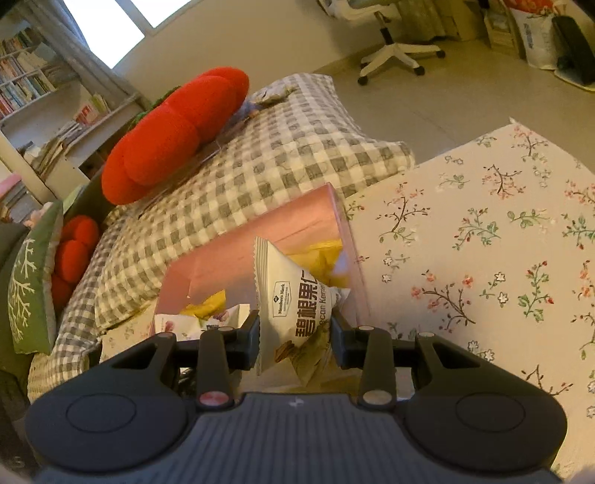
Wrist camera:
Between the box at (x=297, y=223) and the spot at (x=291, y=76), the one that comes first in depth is the box at (x=297, y=223).
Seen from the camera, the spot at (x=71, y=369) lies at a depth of 33.6 cm.
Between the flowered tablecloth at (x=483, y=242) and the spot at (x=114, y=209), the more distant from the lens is the spot at (x=114, y=209).
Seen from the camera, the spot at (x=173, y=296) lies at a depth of 34.7 cm.
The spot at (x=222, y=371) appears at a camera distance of 6.8 cm.
